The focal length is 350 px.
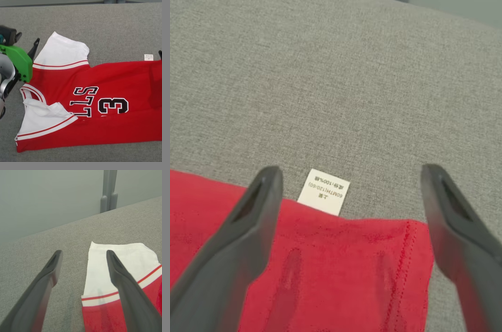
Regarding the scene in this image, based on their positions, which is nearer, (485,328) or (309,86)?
(485,328)

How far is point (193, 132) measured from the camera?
0.218m

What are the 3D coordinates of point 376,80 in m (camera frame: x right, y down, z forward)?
(0.031, -0.065, 0.258)

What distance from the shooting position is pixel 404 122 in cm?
24.3

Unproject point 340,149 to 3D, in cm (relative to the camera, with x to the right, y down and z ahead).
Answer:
(0.3, -1.1, 22.5)

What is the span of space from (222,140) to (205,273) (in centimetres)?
15.8

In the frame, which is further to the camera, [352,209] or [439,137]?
[439,137]

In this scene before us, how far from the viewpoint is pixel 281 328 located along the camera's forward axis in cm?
17.9

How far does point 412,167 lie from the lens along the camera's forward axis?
0.227m

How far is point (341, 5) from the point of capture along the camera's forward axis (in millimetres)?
301

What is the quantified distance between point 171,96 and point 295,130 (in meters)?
0.086

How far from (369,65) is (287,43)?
6.6cm

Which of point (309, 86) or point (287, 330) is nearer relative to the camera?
point (287, 330)

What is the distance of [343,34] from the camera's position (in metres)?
0.279

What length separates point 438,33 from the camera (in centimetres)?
30.0

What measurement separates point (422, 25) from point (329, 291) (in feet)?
0.789

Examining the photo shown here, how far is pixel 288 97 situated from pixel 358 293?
5.26 inches

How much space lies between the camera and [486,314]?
0.066 metres

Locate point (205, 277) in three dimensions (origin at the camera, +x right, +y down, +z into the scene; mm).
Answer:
(-26, 22, 71)

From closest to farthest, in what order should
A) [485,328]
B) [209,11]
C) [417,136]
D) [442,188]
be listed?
[485,328] → [442,188] → [417,136] → [209,11]

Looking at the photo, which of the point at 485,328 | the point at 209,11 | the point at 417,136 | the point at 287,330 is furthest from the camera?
the point at 209,11

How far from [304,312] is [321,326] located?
11 mm

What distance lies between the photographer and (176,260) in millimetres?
183
